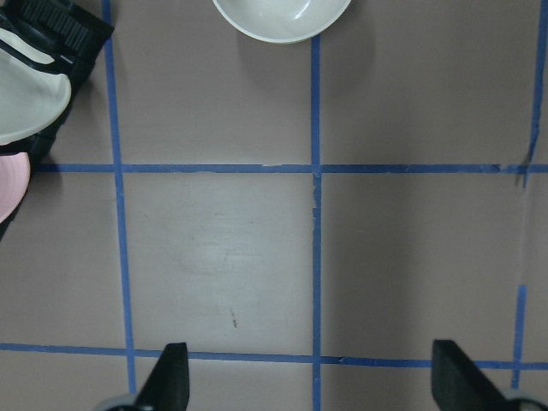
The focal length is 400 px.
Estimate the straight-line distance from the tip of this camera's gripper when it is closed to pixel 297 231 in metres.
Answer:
0.319

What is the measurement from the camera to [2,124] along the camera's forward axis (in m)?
0.386

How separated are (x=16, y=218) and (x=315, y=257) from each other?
379mm

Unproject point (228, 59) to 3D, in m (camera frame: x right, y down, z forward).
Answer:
(-0.055, -0.169, 0.454)

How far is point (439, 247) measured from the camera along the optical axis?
0.466 metres

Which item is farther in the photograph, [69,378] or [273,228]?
[69,378]

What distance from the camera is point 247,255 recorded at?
0.486 m

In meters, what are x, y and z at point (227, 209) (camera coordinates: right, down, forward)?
(-0.059, 0.003, 0.480)

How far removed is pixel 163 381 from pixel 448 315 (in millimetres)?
440

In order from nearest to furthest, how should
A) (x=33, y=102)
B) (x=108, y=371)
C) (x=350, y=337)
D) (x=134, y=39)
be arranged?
(x=33, y=102) < (x=134, y=39) < (x=350, y=337) < (x=108, y=371)

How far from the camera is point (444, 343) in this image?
138mm

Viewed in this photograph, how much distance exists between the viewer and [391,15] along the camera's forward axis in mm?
435

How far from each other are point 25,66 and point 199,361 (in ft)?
1.335

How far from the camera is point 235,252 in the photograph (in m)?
0.487

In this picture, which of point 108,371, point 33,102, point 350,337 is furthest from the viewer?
point 108,371

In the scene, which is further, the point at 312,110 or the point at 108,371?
the point at 108,371

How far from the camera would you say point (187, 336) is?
1.664 feet

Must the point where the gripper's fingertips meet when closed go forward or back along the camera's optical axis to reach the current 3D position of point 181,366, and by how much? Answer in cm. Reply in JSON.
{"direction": "back", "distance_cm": 2.5}

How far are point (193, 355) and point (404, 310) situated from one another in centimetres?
27.1

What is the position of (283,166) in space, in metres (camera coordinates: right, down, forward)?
(0.009, -0.048, 0.467)

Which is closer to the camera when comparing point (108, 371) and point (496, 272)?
point (496, 272)

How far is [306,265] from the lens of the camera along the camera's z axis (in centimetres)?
48.2

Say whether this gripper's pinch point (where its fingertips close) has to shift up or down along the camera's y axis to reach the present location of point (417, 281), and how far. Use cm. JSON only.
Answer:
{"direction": "down", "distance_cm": 3.1}

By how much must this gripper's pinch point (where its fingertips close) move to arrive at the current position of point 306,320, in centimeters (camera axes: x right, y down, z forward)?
(2.6, 8.3, 33.2)

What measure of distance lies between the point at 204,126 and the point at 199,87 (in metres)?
0.044

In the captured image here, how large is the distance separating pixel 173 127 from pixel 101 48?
0.122 m

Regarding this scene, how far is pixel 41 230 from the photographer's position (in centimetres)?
50.1
